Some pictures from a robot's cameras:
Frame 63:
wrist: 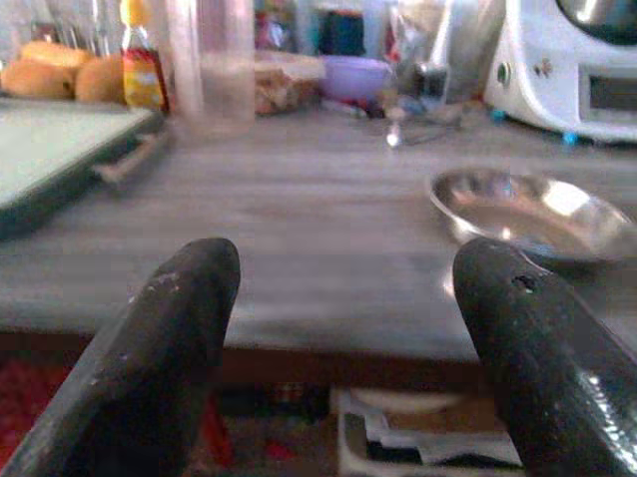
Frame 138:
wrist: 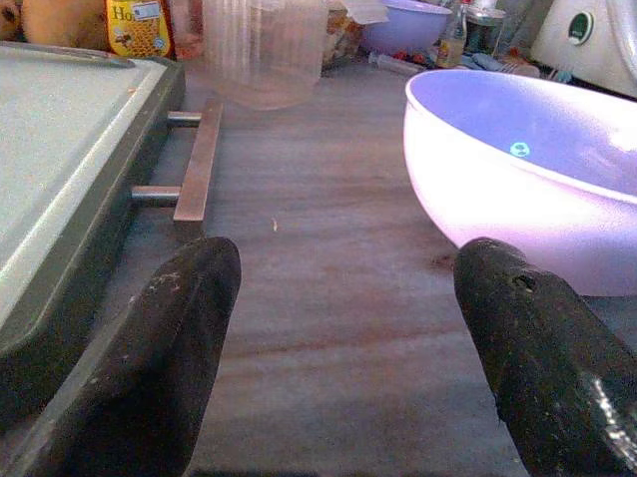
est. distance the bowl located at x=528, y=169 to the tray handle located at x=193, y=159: 14.5 cm
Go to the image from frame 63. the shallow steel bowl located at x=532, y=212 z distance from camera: 30.7 cm
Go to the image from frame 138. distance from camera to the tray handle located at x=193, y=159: 19.6 cm
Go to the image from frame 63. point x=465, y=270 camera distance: 9.6 cm
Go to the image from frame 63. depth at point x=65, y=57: 55.8 cm
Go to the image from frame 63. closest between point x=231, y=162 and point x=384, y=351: Point x=384, y=351
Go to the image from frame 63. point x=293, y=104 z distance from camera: 60.1 cm
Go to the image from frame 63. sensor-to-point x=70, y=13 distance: 59.4 cm
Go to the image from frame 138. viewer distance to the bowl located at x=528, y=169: 12.5 cm
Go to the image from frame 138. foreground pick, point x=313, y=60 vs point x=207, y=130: Point x=207, y=130
